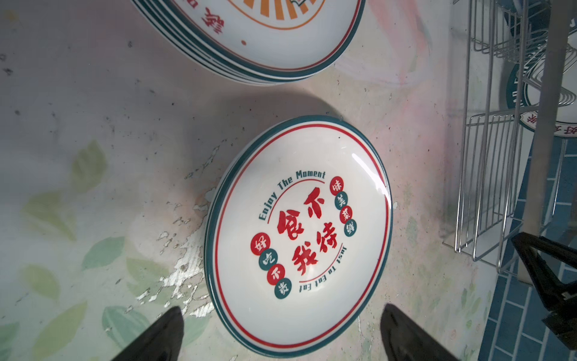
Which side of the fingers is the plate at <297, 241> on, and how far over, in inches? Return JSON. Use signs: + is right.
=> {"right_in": 0.7}
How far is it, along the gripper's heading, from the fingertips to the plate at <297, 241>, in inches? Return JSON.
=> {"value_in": 3.7}
